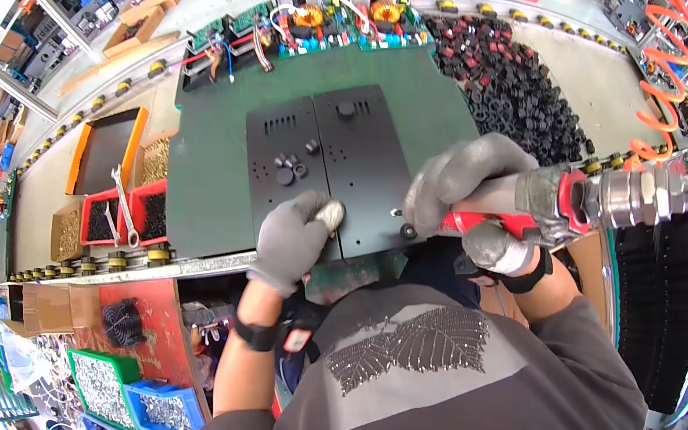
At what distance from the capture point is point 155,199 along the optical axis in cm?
49.3

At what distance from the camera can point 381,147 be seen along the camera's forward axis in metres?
0.417

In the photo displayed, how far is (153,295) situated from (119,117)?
24.17 inches

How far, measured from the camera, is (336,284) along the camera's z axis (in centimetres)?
108.1

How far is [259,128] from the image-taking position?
429 millimetres

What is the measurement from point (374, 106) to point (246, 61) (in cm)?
29.9

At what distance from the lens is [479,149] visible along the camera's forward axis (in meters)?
0.128

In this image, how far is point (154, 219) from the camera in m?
0.487

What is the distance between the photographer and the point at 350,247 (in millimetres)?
384

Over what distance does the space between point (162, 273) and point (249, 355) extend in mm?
265

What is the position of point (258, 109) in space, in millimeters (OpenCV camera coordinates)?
(-152, -189, 440)

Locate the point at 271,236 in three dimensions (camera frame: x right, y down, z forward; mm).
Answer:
(-78, 23, 283)

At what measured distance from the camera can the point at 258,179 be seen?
41.0cm

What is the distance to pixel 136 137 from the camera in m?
0.529

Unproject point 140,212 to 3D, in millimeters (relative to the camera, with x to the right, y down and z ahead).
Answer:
(-442, -4, 463)

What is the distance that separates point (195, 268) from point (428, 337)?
0.373 metres
